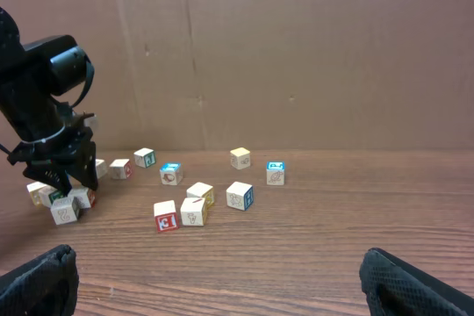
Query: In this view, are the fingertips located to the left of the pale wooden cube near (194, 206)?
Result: no
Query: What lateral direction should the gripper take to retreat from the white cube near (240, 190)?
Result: left
